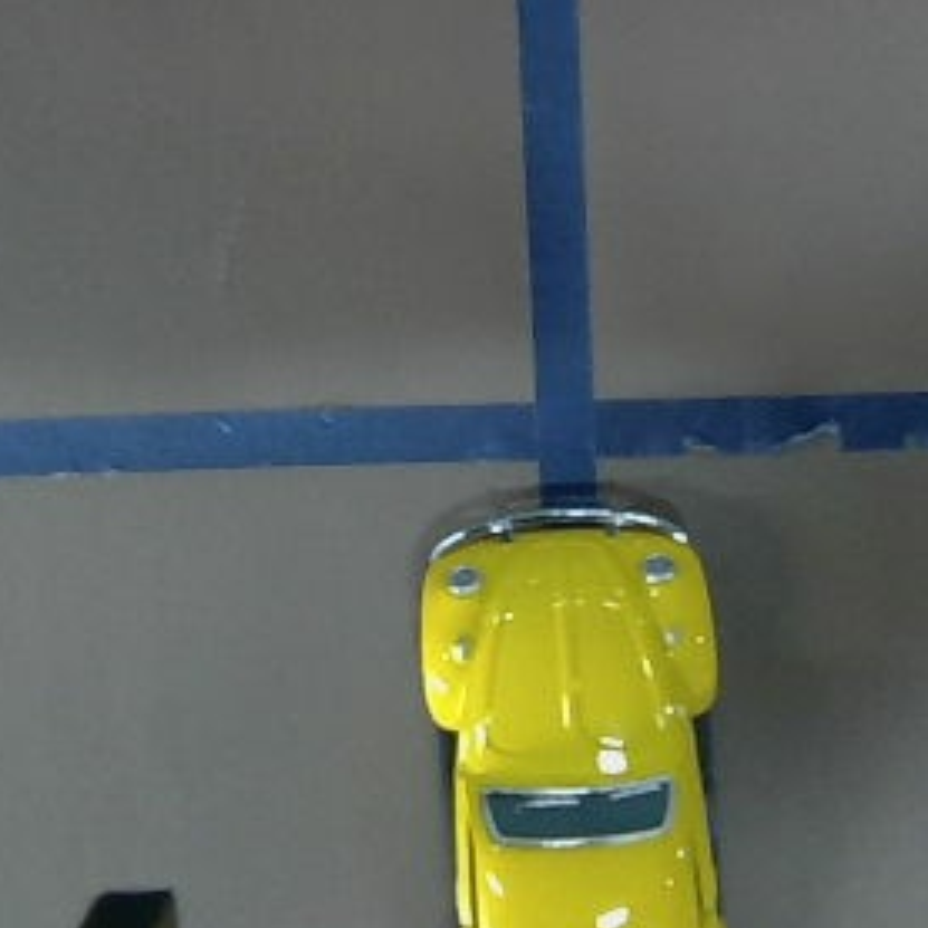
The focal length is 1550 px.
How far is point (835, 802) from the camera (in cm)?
27.0
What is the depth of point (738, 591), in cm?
26.3
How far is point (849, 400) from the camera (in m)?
0.258
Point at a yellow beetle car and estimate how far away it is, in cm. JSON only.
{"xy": [567, 614], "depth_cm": 23.8}
